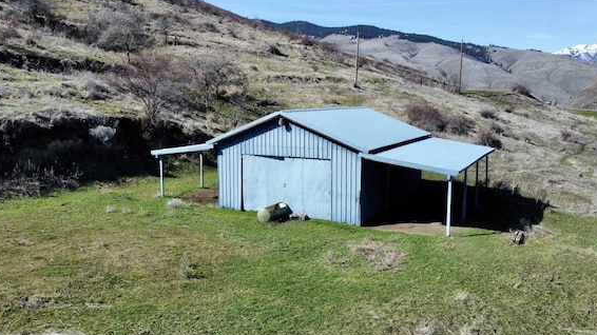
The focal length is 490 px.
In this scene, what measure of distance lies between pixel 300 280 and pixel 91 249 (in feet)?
19.8

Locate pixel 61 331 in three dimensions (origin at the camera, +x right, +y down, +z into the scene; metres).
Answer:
(-4.29, 2.97, 8.90)

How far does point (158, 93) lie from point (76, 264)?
20.4m

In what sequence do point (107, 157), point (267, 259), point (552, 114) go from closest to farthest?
1. point (267, 259)
2. point (107, 157)
3. point (552, 114)

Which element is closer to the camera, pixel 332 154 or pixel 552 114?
pixel 332 154

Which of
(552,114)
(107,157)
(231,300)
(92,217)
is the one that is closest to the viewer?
(231,300)

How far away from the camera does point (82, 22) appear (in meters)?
47.8

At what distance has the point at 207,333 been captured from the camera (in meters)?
9.20

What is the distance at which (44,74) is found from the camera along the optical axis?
30859 mm

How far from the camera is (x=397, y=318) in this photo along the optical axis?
395 inches

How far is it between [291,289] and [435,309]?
10.4ft

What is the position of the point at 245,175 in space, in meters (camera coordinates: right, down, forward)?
(-2.07, 0.31, 19.19)

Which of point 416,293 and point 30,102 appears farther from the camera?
point 30,102

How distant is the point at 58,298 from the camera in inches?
404

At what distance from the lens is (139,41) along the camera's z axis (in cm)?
4986

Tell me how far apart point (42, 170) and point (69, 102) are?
19.9 feet

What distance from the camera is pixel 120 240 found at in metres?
14.5

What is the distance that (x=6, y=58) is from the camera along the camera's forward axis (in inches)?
1210

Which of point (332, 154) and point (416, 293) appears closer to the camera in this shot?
point (416, 293)

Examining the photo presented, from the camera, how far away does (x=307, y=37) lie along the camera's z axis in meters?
78.4

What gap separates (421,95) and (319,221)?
36671 millimetres

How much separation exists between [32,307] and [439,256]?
33.1 feet

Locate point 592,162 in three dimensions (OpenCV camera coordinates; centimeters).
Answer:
(1964, -32, 3343)
